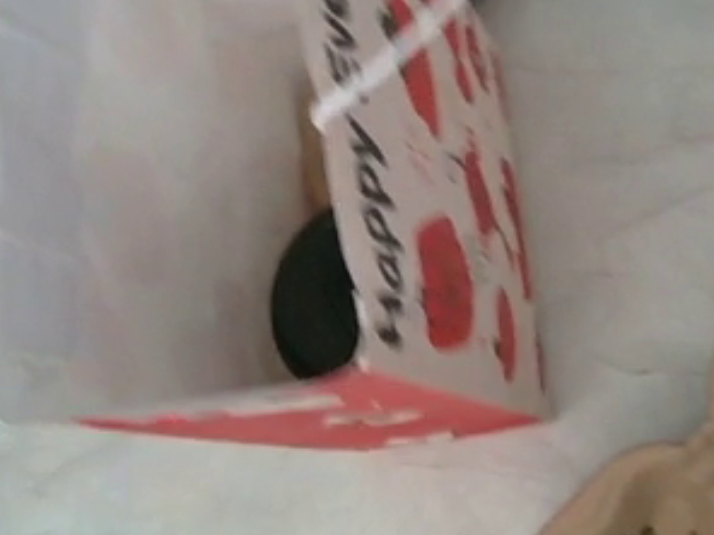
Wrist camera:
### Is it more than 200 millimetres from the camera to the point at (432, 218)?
yes

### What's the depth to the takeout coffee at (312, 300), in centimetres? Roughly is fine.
44 centimetres

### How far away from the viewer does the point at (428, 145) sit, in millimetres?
336 millimetres

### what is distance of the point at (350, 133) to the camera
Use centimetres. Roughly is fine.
27 centimetres

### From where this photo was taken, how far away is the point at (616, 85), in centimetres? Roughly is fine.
50 centimetres

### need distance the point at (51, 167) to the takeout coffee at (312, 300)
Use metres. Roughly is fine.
0.15 metres

